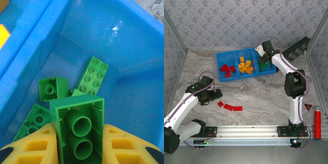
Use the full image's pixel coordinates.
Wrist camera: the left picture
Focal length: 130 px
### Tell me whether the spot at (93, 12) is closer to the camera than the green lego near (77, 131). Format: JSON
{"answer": false}

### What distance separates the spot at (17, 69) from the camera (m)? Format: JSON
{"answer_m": 0.090}

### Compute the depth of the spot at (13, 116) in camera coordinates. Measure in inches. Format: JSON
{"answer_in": 7.0}

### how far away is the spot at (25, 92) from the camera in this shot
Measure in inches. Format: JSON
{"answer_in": 6.7}

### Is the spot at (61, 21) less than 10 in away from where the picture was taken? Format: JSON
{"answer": true}

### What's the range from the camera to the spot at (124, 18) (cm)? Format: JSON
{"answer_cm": 14.4}

